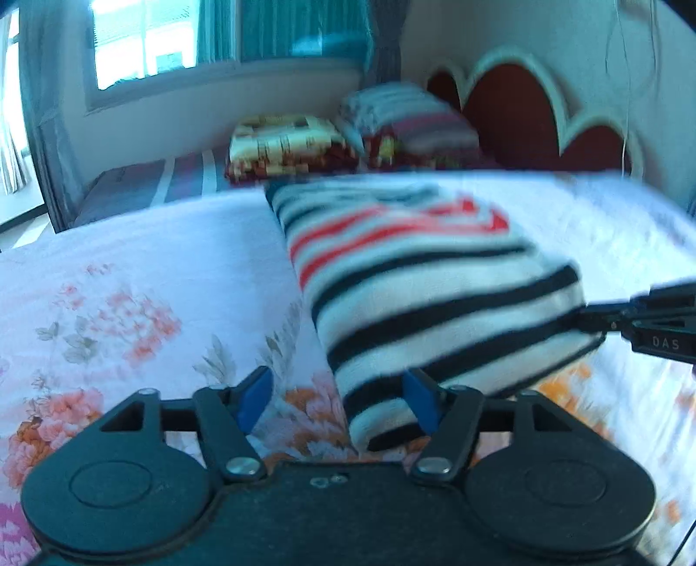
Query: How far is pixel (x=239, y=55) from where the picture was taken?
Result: 130.3 cm or so.
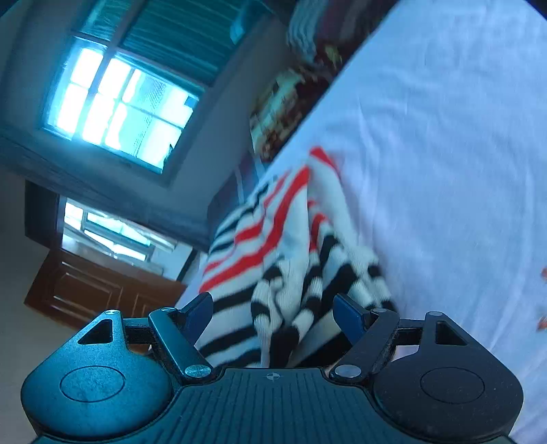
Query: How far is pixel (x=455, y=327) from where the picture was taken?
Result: 6.9 cm or so.
